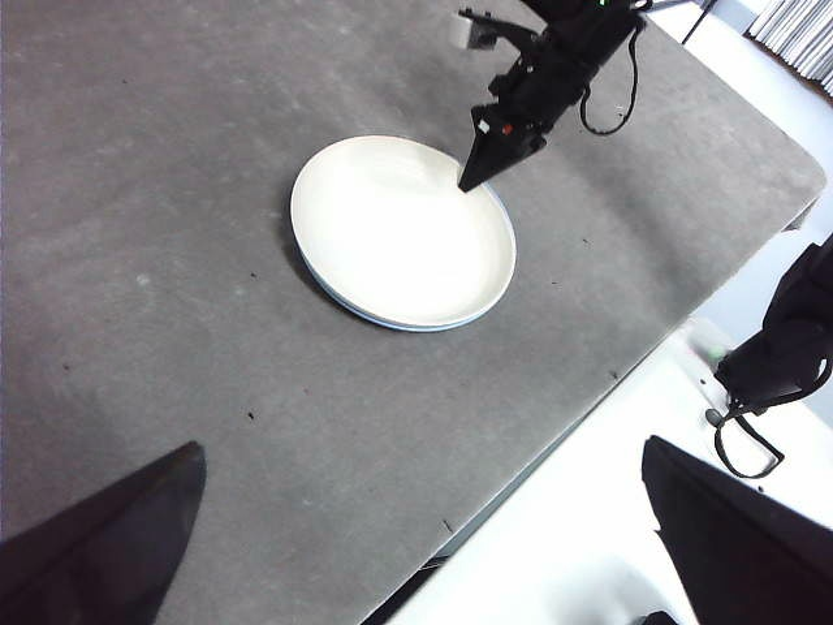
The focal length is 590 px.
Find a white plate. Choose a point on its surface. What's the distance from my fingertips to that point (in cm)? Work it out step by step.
Where the fingertips would meet: pixel (431, 455), depth: about 12.3 cm
White plate: pixel (411, 253), depth: about 53.3 cm
Ahead = object depth - fingertip depth = 53.3 - 12.3 = 41.0 cm
Right of the fingertips: about -1.4 cm
Down from the fingertips: about -8.4 cm
Straight-line distance = sqrt(ahead^2 + right^2 + down^2) = sqrt(41.0^2 + (-1.4)^2 + (-8.4)^2) = 41.9 cm
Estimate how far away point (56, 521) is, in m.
0.089
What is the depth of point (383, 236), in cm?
53.3
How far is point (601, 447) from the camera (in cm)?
49.4
